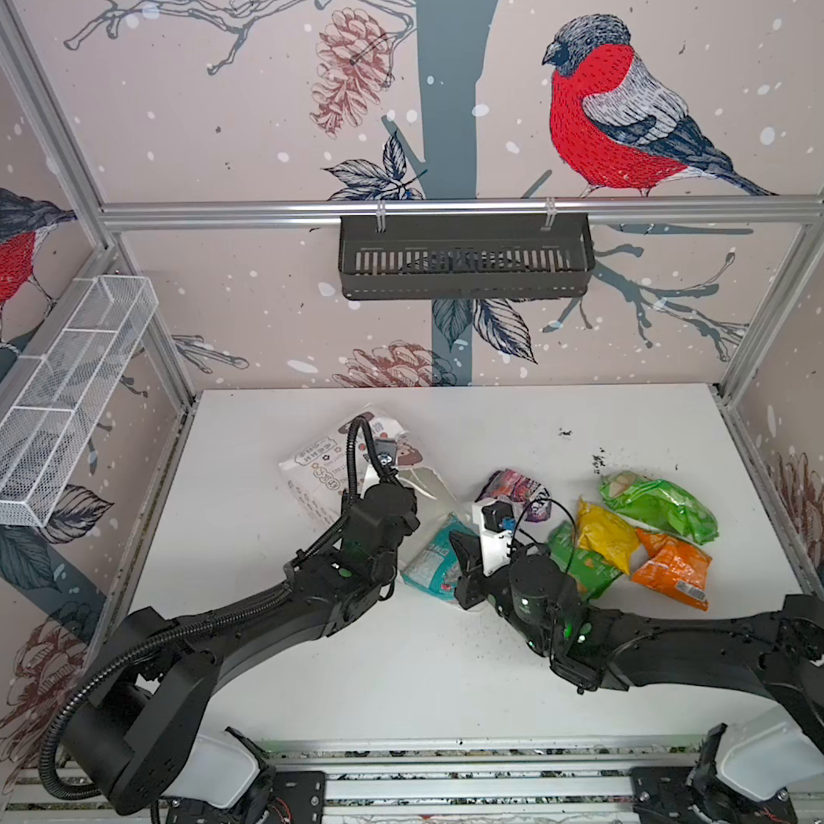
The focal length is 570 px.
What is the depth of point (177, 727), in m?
0.427
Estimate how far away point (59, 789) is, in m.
0.416
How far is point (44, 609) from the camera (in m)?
0.834
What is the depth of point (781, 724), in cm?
54.0
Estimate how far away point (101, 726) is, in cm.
44.1
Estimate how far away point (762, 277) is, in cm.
106.6
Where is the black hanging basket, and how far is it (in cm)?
(412, 262), 107.0 cm
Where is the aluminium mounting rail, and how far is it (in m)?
(433, 782), 0.774 m
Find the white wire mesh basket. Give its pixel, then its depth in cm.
(62, 388), 81.1 cm
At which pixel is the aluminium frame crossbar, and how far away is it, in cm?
(111, 209), 93.7 cm
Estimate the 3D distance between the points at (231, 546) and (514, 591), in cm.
57.8
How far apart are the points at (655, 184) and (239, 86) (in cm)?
66.2
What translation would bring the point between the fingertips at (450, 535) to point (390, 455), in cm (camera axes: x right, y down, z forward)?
-8.1, -11.6, -8.1
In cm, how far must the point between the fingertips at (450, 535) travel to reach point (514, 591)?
20.3
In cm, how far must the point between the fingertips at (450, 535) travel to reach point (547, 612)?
22.0
